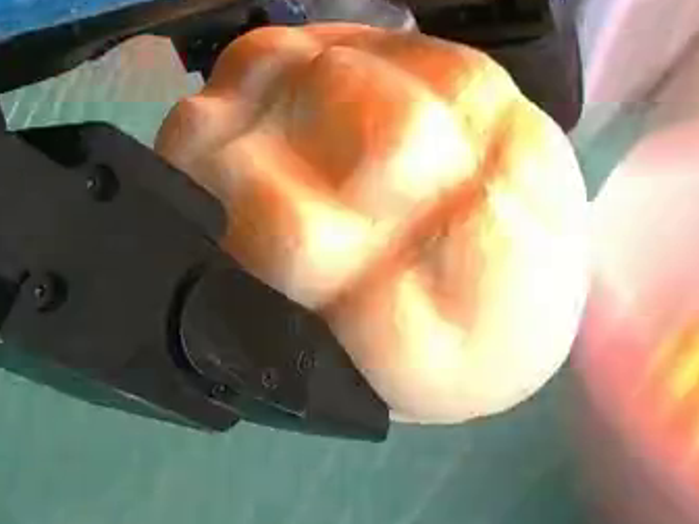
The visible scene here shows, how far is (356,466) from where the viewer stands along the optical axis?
27.5 cm

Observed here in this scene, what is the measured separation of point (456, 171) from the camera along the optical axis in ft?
0.349

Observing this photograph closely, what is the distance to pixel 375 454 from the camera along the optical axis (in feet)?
0.919

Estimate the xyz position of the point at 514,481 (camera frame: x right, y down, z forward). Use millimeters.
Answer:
(56, 73, 279)

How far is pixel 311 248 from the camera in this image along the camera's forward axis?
102 mm

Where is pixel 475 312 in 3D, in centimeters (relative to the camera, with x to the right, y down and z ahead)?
(1.6, 0.6, 10.5)

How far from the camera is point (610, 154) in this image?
0.435m

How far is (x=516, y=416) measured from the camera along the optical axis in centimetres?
29.7

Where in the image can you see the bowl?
[691, 502]

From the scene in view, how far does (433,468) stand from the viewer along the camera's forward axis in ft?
0.915

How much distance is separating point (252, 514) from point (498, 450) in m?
0.085

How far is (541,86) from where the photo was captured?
143 millimetres

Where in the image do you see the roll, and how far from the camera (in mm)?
(390, 211), 105 mm
